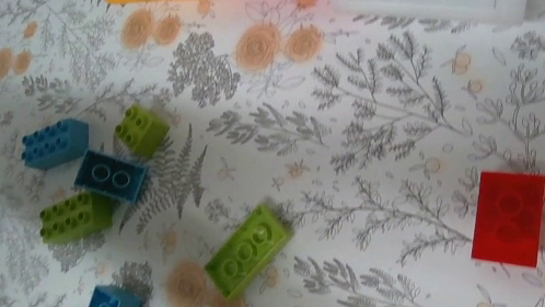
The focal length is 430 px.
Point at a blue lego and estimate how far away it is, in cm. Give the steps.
Location: (59, 144)
Endpoints: (21, 158), (88, 131)
Size in the image = √((88 - 21)² + (158 - 131)²) = 72 px
True size ≈ 7.0 cm
Distance = focal length · true size / size in the image = 430 · 7.0 / 72 = 41.8 cm
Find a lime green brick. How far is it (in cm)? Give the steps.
Location: (261, 237)
Endpoints: (216, 286), (277, 218)
Size in the image = √((277 - 216)² + (286 - 218)²) = 91 px
True size ≈ 6.6 cm
Distance = focal length · true size / size in the image = 430 · 6.6 / 91 = 31.2 cm
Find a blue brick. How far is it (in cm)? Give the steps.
Location: (117, 179)
Endpoints: (105, 194), (116, 158)
Size in the image = √((116 - 105)² + (194 - 158)²) = 38 px
True size ≈ 3.1 cm
Distance = focal length · true size / size in the image = 430 · 3.1 / 38 = 35.1 cm
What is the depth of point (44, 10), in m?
0.475
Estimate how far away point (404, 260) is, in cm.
26.1
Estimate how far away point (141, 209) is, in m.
0.357
